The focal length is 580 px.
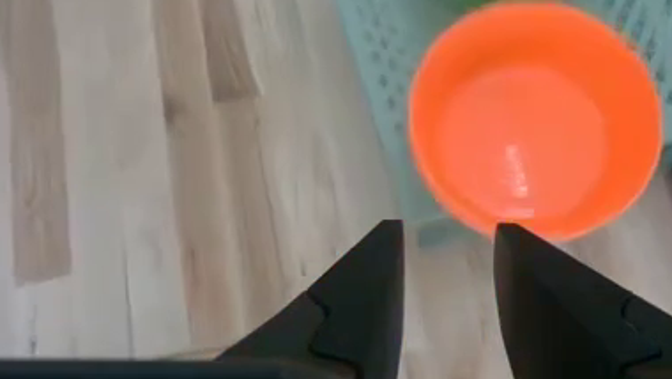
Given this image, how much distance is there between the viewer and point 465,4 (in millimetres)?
323

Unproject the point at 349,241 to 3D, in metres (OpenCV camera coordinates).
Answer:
(0.012, 0.041, 0.462)

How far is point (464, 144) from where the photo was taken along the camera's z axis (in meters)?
0.28

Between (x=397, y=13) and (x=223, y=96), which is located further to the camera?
(x=223, y=96)

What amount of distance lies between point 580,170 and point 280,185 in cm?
26.7

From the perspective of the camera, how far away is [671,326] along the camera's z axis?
6.4 cm

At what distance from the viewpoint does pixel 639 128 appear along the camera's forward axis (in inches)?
10.09

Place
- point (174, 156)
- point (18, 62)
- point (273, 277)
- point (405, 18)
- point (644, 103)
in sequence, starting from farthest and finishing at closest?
point (18, 62)
point (174, 156)
point (273, 277)
point (405, 18)
point (644, 103)

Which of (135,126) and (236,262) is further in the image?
(135,126)

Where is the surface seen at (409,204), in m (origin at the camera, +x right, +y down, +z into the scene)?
(0.042, 0.008, 0.325)

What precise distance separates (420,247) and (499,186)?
0.18 metres

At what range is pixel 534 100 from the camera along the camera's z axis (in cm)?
28.5

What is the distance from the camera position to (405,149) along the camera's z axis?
0.33 meters

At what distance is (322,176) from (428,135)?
210 millimetres

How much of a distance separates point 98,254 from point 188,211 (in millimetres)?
78

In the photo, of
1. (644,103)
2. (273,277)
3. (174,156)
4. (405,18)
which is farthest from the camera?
(174,156)

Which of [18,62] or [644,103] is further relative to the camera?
[18,62]

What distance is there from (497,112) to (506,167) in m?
0.03

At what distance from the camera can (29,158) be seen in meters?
0.52

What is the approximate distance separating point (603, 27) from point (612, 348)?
0.24m

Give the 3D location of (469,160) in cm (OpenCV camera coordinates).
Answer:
(6.7, -1.5, 28.0)

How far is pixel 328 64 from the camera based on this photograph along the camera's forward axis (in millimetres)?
498

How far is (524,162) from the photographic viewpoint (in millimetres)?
277
